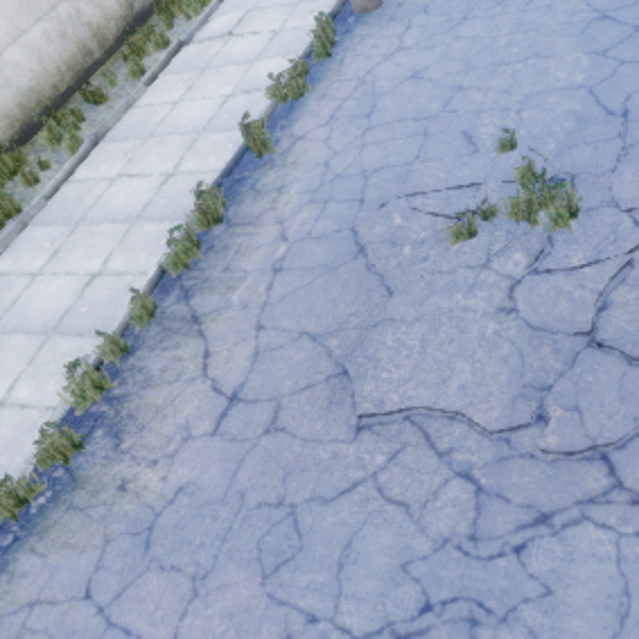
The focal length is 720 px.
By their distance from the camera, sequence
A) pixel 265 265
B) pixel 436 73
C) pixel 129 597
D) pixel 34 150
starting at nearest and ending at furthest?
pixel 129 597 → pixel 265 265 → pixel 436 73 → pixel 34 150

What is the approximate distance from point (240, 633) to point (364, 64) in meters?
8.30

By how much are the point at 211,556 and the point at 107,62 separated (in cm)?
1155

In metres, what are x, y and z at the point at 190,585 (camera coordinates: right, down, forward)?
(-0.97, 2.06, 5.60)

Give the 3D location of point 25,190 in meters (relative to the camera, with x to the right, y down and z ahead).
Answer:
(-4.47, -1.96, 11.62)

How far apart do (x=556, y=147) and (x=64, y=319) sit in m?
5.95

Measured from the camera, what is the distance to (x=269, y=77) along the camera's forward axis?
10526mm

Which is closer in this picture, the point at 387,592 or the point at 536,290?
the point at 387,592

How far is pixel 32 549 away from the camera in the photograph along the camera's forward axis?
6427mm

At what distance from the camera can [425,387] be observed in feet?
19.8

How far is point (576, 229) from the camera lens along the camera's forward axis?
22.3ft

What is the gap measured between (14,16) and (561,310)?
10906mm

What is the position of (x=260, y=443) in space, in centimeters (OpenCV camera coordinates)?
(-49, 109, 635)

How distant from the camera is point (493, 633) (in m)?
4.52

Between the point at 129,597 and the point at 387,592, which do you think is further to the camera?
the point at 129,597

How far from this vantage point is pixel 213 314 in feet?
25.7

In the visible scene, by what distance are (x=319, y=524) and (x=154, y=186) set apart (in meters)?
6.28

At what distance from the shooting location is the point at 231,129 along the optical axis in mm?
10730

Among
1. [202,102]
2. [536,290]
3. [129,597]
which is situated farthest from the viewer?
[202,102]

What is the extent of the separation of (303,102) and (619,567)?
26.2 feet

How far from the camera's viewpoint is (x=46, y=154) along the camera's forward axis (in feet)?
40.5

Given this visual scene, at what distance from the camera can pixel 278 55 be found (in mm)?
12018

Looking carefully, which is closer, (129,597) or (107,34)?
(129,597)
